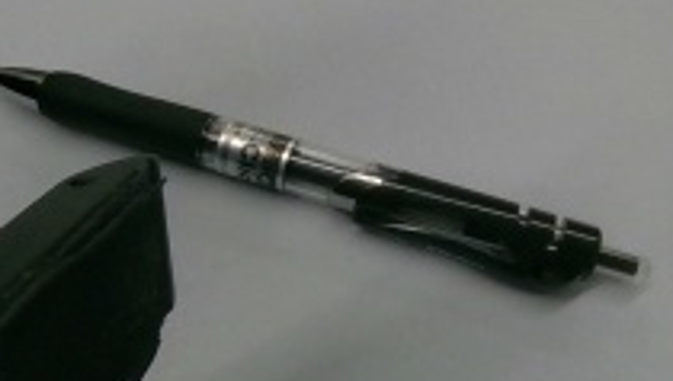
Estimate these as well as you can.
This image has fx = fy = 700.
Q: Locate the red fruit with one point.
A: I don't see the red fruit anywhere in the frame.
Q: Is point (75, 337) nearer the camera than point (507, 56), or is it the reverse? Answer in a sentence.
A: Comparing how far point (75, 337) and point (507, 56) are from the camera, the nearer is point (75, 337).
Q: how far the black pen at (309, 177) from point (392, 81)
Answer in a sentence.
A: Going straight from the black pen at (309, 177) to point (392, 81) covers 3.8 centimetres.
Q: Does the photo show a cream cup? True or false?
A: False.
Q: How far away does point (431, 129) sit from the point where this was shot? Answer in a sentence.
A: The picture puts point (431, 129) at a depth of 16.3 centimetres.
